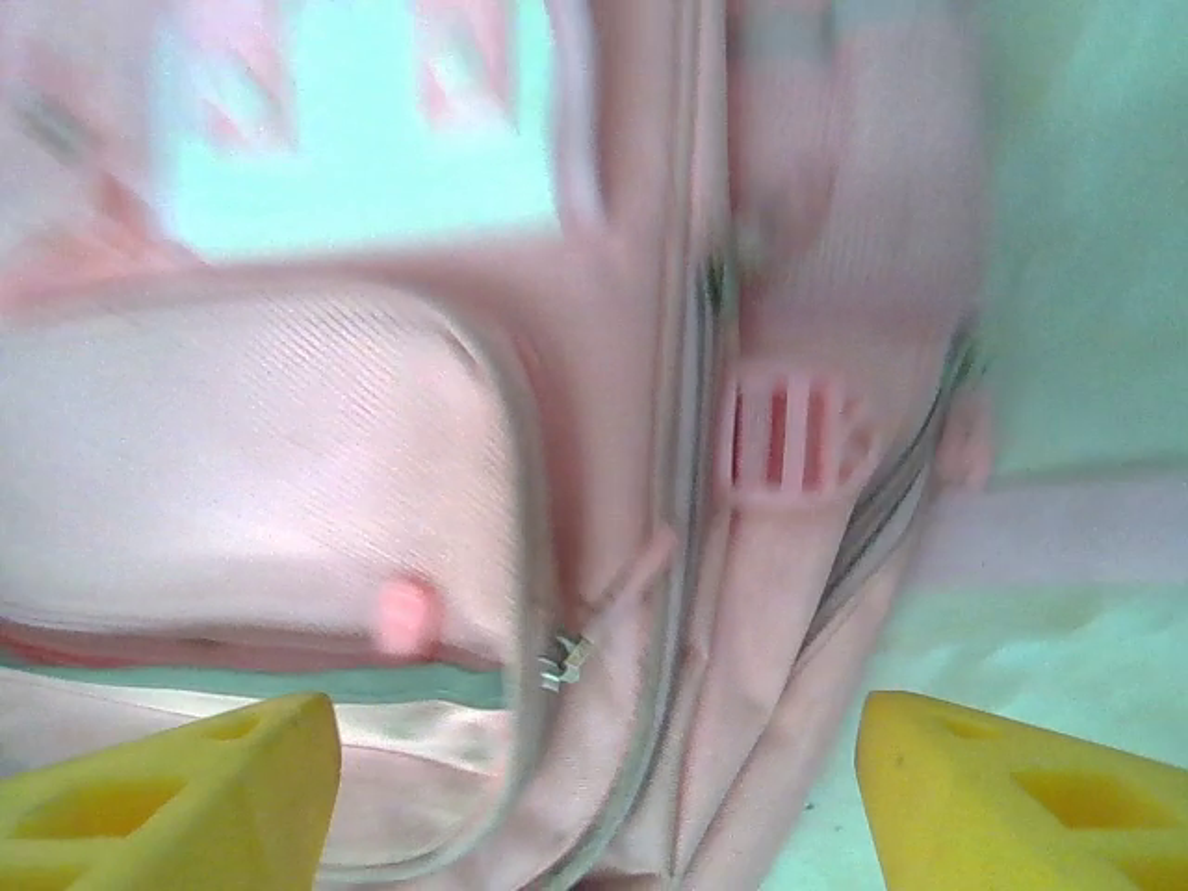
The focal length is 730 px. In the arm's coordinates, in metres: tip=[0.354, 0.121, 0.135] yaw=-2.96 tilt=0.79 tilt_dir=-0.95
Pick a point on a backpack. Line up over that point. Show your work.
Backpack: at (260, 464)
Spot straight below the gripper: (749, 685)
Offset right in the picture: about -0.110 m
Offset up in the picture: about 0.055 m
Picture right, in the arm's axes = (cos(yaw), sin(yaw)) = (cos(-2.96), sin(-2.96)) = (-0.984, -0.181)
Picture up, in the arm's axes = (-sin(yaw), cos(yaw)) = (0.181, -0.984)
Move = offset right * picture right + offset up * picture up = -0.110 * (-0.984, -0.181) + 0.055 * (0.181, -0.984) = (0.118, -0.034) m
Goal = tip + move = (0.354, 0.121) + (0.118, -0.034) = (0.472, 0.087) m
Distance to move = sqrt(0.118^2 + (-0.034)^2) = 0.123 m
Lined up to begin with (within 0.02 m)? 0.123 >= 0.02, so no
